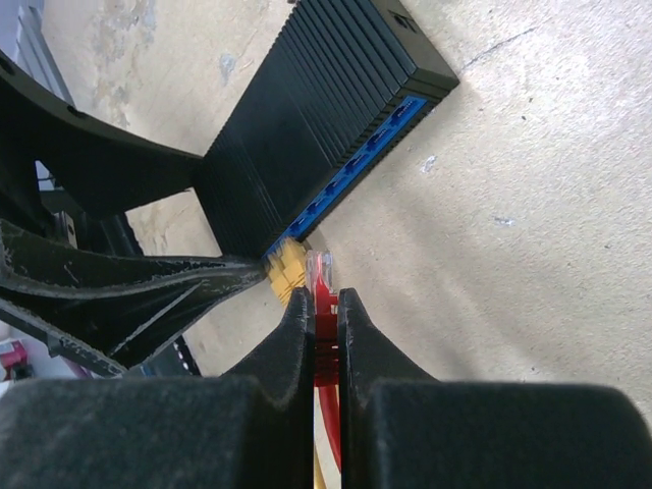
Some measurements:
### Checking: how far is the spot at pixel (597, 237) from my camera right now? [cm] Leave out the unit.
13.7

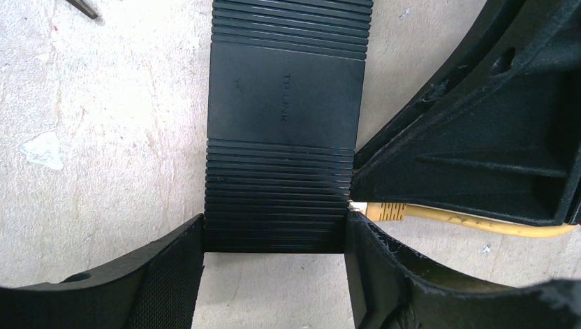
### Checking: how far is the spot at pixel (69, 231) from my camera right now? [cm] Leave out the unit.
14.8

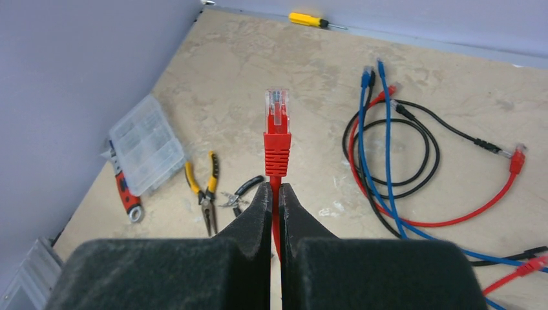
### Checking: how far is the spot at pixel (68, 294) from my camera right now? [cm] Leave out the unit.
3.0

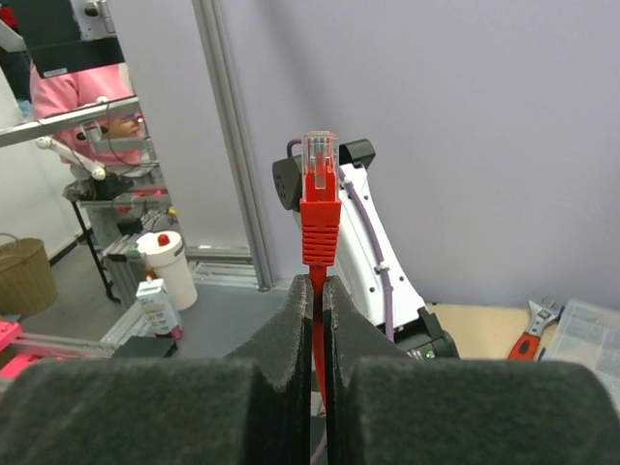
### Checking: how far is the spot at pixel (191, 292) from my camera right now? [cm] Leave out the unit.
93.4

